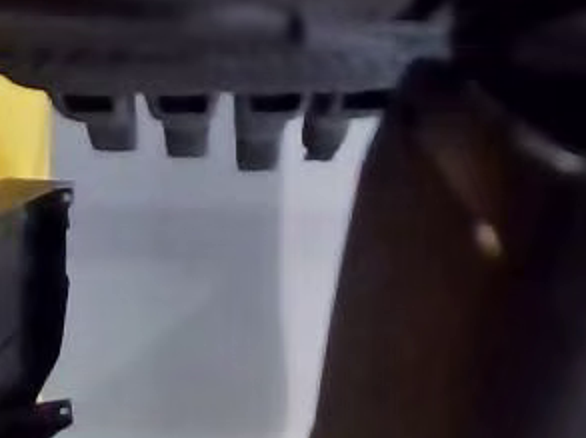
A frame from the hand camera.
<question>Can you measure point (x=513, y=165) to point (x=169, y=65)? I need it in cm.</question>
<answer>4.0 centimetres.</answer>
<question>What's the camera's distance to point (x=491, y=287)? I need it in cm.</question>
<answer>5.1 centimetres.</answer>
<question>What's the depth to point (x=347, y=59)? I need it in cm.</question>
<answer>6.8 centimetres.</answer>
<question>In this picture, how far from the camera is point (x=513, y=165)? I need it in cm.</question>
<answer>4.9 centimetres.</answer>
